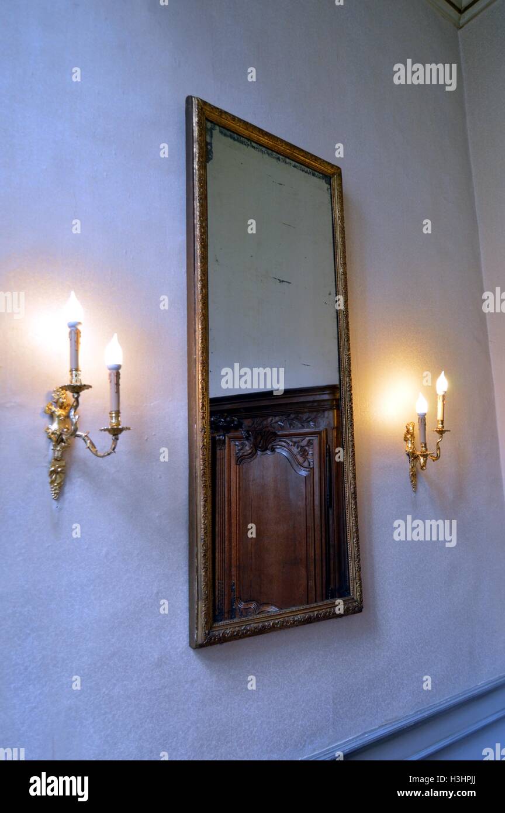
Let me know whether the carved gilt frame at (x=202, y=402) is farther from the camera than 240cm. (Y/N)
N

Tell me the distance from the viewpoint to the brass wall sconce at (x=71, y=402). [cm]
Depth: 166.6cm.

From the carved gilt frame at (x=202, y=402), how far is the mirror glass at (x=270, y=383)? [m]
Roughly 0.238m.

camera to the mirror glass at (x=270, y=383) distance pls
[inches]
Roughly 78.6in from the viewpoint.

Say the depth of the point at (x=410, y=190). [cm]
Depth: 262.0cm.

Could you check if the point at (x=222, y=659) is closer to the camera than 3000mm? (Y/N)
Y

